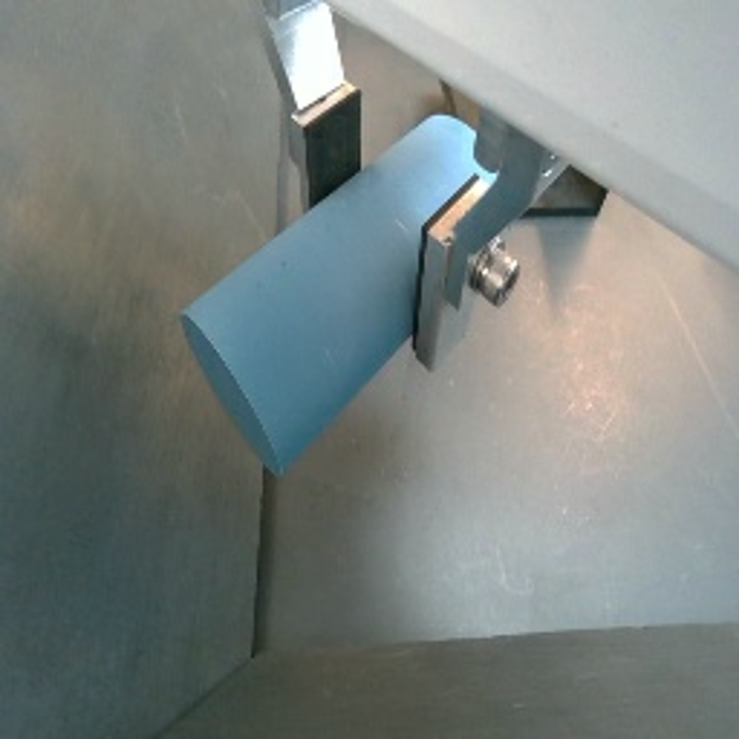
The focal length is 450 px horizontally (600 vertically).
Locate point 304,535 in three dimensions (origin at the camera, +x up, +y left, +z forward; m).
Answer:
(-0.057, 0.026, 0.205)

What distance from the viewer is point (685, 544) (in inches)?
8.27

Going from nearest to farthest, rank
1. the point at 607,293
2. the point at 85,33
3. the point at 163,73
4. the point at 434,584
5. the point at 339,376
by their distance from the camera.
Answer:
the point at 339,376
the point at 434,584
the point at 85,33
the point at 163,73
the point at 607,293

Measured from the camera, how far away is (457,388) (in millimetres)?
246

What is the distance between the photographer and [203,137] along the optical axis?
0.260 meters

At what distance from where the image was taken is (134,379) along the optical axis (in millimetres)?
175

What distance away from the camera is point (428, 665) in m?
0.168

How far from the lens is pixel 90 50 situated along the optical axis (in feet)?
0.714

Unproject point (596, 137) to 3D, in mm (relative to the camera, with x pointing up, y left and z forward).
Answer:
(25, -34, 64)

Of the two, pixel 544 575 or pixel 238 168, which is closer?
pixel 544 575

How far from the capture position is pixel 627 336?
26.8cm

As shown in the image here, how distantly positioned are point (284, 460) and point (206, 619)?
0.249 ft

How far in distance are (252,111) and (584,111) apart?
0.291 meters

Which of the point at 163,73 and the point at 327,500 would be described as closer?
the point at 327,500

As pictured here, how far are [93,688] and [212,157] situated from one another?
0.207m

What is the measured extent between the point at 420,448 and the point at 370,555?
0.160 ft

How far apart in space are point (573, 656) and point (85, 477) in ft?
0.598

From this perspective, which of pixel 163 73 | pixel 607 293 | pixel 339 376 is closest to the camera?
pixel 339 376

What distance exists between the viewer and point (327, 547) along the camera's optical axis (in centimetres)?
20.3

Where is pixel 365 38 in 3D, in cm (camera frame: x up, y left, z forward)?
(23.4, -0.4, 42.2)

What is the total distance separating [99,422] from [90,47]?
0.493ft

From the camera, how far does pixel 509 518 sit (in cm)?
21.3

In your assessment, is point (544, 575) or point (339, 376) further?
point (544, 575)
